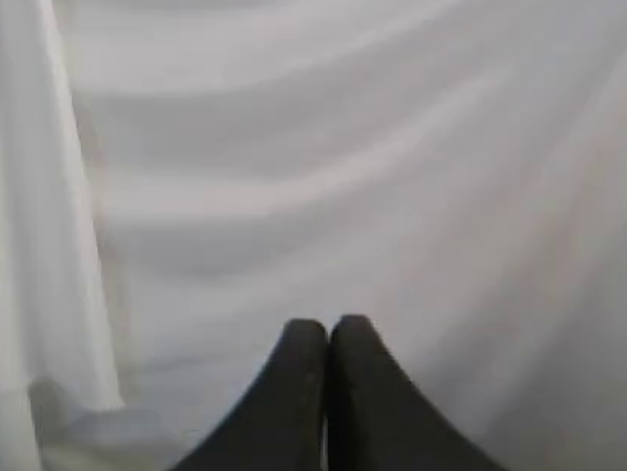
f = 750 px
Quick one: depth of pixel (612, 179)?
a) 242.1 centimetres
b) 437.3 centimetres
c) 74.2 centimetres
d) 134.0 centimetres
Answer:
c)
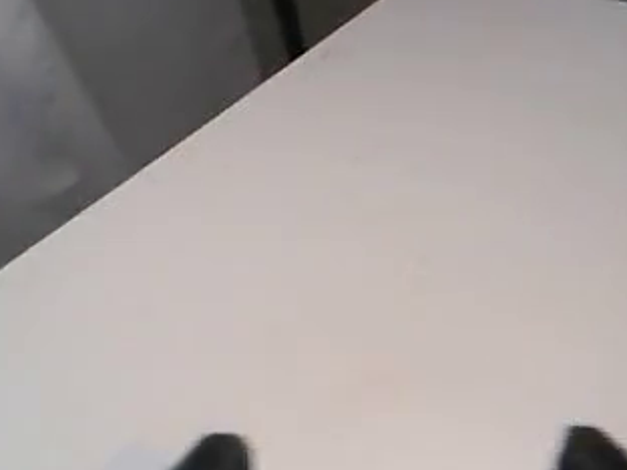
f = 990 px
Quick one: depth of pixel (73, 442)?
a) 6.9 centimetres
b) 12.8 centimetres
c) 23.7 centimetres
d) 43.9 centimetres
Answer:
d)
